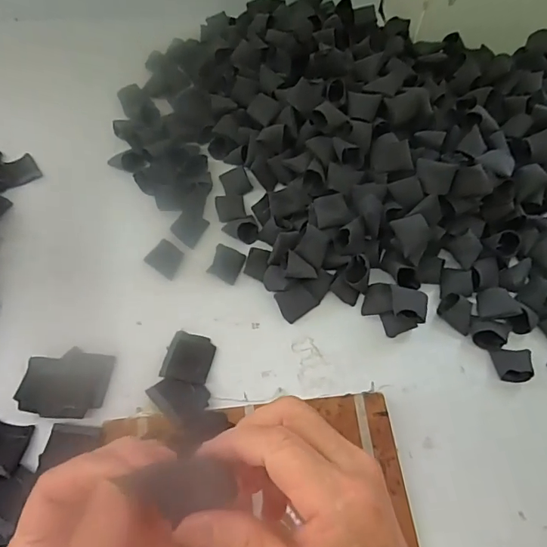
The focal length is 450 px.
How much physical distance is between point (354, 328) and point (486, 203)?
0.730ft

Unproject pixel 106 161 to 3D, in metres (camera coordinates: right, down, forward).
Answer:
(-0.226, -0.152, 0.608)

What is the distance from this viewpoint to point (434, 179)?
0.513m

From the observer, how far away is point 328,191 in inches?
21.42

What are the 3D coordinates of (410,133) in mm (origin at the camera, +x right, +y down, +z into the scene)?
(175, -179, 574)

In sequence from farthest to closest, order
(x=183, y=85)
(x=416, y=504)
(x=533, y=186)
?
(x=183, y=85) > (x=533, y=186) > (x=416, y=504)

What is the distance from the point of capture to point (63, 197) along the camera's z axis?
1.904 feet

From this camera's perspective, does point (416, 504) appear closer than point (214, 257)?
Yes

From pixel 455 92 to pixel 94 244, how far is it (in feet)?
1.759

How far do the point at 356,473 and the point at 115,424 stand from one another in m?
0.311

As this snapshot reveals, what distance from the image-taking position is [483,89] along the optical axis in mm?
604

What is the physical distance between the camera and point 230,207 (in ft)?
1.868

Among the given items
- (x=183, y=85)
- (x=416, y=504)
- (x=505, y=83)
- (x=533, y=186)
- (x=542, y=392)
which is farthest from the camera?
(x=183, y=85)

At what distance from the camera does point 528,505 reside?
16.58 inches

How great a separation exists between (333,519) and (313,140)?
464 millimetres

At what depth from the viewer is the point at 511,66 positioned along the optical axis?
61.8 cm

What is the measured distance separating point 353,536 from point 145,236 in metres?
0.454

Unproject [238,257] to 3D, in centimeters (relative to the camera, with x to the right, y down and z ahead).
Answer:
(-4.1, -1.9, 53.1)

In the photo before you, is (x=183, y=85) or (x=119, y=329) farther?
(x=183, y=85)

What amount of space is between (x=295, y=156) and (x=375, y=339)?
0.246 metres

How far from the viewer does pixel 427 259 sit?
0.538 m

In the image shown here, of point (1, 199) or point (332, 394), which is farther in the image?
point (1, 199)

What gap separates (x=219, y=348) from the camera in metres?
0.480
